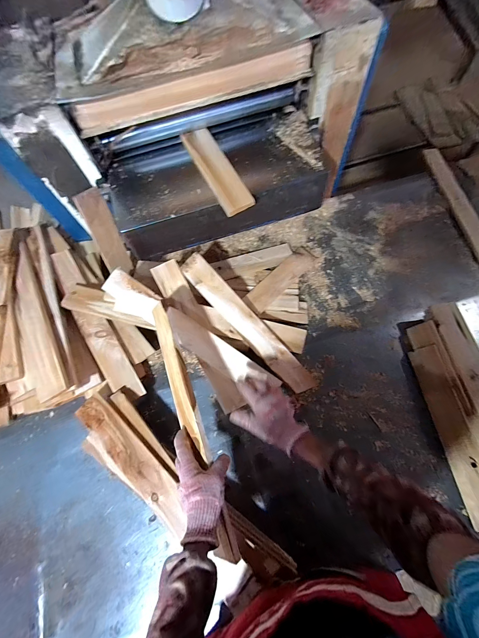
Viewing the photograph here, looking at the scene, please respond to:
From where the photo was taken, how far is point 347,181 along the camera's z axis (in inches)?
73.84

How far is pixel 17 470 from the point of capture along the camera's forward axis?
0.675 meters

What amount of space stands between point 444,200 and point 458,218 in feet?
0.273

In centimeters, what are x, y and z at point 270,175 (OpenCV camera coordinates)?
(7.4, -34.4, 63.9)

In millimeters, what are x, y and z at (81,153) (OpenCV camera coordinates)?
(-355, -372, 596)

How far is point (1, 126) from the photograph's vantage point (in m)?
0.511

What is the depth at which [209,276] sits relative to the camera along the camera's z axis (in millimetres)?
705

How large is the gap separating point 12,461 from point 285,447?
2.375 ft

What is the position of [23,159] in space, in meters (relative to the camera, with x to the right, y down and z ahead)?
(-0.465, -0.342, 0.568)

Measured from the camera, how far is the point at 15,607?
570 mm

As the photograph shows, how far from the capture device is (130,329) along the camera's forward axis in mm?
739

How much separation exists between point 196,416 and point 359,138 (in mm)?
2487

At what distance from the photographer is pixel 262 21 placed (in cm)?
52.7

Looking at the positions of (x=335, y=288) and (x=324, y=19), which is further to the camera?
(x=335, y=288)

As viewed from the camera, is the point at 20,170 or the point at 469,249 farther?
the point at 469,249

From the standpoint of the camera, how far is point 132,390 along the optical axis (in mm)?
674

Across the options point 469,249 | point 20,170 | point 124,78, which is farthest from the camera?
point 469,249

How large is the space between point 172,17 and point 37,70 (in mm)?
312

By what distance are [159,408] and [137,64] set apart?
30.35 inches

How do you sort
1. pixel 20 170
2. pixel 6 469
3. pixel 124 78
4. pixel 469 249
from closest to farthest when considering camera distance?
pixel 124 78 → pixel 20 170 → pixel 6 469 → pixel 469 249

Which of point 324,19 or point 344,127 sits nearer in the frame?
point 324,19

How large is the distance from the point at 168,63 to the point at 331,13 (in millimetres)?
347

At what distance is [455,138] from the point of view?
1450mm
